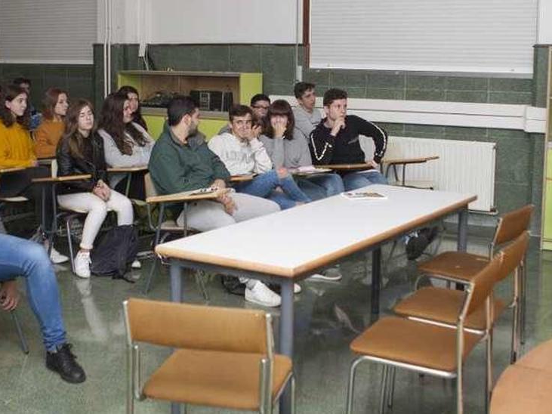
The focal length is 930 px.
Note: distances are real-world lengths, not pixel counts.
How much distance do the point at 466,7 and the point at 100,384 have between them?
517cm

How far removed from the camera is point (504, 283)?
5.95m

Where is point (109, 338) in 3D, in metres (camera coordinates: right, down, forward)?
(-0.85, 0.67, 4.70)

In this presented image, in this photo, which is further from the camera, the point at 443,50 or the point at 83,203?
the point at 443,50

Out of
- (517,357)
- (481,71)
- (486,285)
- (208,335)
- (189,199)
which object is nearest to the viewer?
(208,335)

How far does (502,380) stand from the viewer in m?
3.02

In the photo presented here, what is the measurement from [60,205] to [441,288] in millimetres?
3117

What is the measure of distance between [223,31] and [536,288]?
458 centimetres

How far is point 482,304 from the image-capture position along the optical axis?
3.40 metres

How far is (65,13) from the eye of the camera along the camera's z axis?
33.7 ft

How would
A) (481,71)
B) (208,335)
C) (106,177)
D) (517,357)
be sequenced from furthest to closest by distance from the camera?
(481,71) > (106,177) > (517,357) > (208,335)

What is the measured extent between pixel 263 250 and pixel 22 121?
409 centimetres

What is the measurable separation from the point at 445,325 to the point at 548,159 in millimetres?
3967

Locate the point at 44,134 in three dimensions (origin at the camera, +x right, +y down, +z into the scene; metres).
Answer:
(-1.87, -0.59, 7.43)

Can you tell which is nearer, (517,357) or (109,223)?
(517,357)

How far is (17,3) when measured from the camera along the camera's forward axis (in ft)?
35.0

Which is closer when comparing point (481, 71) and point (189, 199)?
point (189, 199)

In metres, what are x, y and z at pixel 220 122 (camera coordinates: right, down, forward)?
(-0.53, -0.82, 8.88)

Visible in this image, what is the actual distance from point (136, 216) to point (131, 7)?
3435mm

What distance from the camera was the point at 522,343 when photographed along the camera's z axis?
4.68m

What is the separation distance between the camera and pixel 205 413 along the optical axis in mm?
3677

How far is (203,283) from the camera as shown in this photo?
5717mm

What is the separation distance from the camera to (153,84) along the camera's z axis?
9852 millimetres
